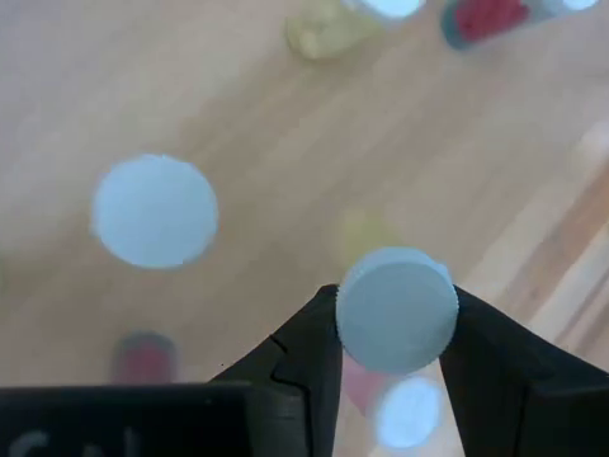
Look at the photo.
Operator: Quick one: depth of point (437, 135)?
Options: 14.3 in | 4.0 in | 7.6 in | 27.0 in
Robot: 7.6 in
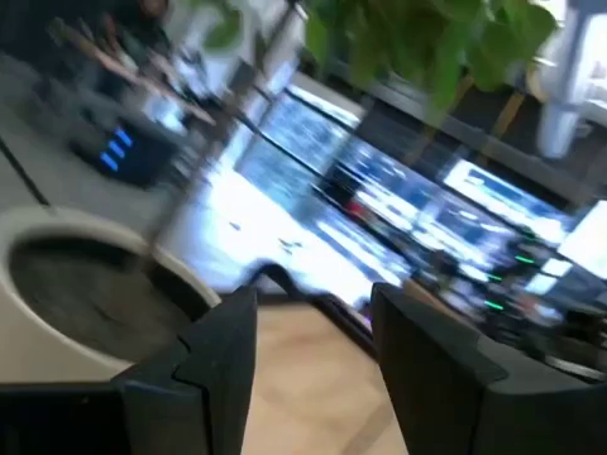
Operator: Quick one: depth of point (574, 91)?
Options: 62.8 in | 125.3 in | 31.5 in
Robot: 125.3 in
